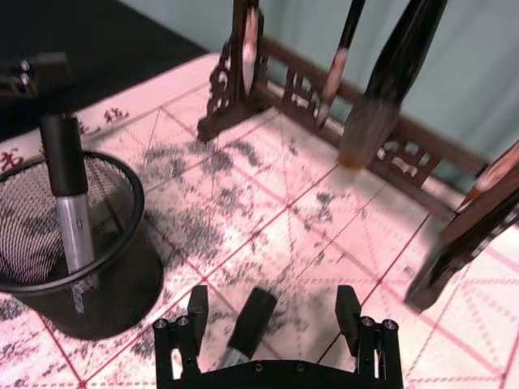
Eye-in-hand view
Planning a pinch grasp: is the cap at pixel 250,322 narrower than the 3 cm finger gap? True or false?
True.
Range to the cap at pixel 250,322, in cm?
It's about 21.2 cm away.
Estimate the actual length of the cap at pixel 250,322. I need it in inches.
I'd say 1.8 in.
